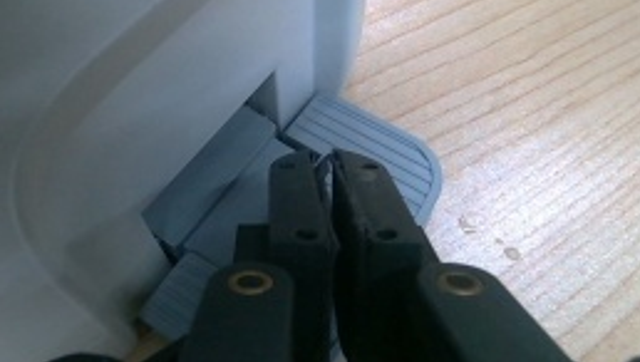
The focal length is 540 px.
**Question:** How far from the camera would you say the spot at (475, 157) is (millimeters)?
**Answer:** approximately 142 millimeters

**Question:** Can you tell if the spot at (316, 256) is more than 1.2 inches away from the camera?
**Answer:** yes

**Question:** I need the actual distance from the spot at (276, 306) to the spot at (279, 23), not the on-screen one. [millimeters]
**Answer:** approximately 54 millimeters

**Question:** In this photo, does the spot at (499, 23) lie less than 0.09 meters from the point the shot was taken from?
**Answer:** no

